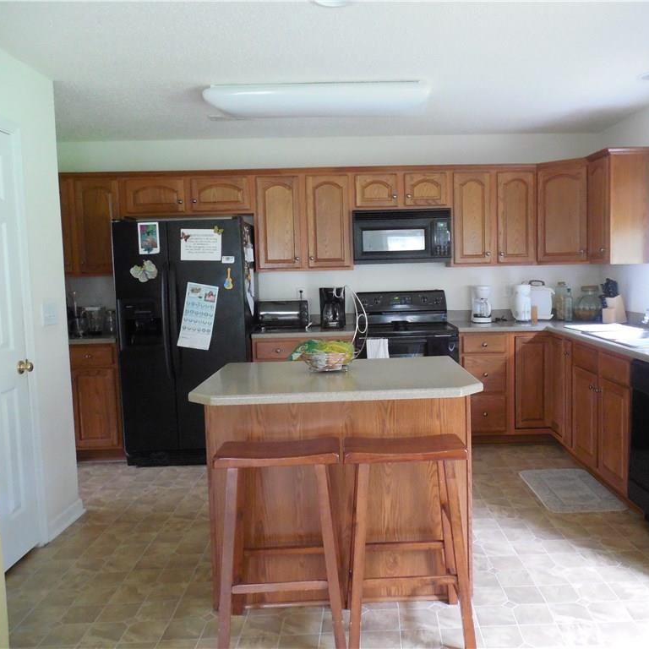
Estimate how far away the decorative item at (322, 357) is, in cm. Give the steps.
Edge pixels: (291, 354), (354, 357)
Real size: about 29.2 cm
Size in pixels = sqrt((354 - 291)^2 + (357 - 354)^2) = 63 px
Focal length: about 620 px
Distance = focal length * real size / size in pixels = 620 * 29.2 / 63 = 287.4 cm
